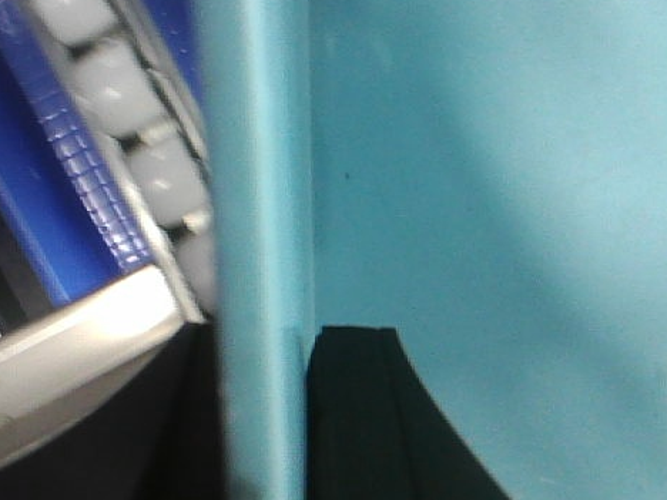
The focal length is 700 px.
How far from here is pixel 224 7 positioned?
83mm

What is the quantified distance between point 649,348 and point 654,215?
37 millimetres

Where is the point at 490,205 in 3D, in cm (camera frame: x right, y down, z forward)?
(4.3, -1.2, 19.8)

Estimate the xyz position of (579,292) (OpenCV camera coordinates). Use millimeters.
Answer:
(67, 12, 201)

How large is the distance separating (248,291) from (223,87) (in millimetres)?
26

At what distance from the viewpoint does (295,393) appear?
0.297 ft

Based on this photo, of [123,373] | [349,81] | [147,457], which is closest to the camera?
[147,457]

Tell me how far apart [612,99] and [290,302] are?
0.13 meters

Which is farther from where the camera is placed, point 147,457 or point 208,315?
point 208,315

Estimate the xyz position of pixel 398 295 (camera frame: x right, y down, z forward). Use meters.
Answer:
(0.018, 0.013, 0.204)

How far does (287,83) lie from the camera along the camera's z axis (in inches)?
4.31

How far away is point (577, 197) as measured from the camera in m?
0.20

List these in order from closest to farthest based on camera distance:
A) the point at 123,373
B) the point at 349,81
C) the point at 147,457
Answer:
1. the point at 147,457
2. the point at 349,81
3. the point at 123,373

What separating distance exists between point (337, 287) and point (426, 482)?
0.12 metres

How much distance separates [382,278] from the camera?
8.00 inches

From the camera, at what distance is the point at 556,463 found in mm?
211

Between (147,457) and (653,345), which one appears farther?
(653,345)

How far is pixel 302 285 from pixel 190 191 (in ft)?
0.35

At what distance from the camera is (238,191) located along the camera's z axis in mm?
91

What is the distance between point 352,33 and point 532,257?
79 millimetres

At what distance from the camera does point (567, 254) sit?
0.20 metres

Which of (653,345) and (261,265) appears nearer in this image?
(261,265)

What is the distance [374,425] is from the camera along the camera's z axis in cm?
9.0
